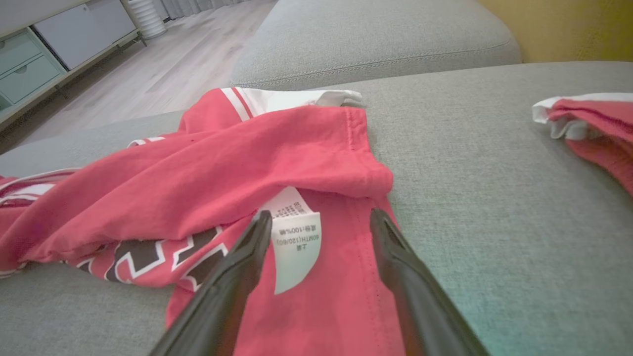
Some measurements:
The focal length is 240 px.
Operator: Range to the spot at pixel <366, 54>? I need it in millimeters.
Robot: 408 mm from the camera.
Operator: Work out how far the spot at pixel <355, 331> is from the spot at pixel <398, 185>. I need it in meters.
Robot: About 0.093 m, straight-line.
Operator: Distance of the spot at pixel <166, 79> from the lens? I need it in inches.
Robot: I'd estimate 61.7 in.
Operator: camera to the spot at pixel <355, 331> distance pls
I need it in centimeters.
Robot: Looks like 10.8 cm.
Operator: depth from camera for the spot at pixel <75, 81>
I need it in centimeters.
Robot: 198.6 cm, roughly.
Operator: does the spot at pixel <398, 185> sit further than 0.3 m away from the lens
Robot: no
